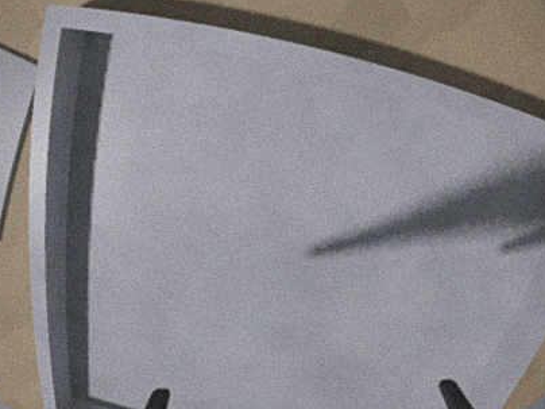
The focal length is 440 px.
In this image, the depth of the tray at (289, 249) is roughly 185 mm.
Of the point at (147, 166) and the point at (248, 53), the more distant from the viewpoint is the point at (147, 166).
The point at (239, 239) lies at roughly 183 mm from the camera.
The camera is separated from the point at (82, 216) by 181 mm.
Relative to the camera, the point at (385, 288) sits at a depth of 191 mm.
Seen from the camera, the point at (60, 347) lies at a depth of 196 mm.
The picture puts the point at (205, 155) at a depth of 171 mm.
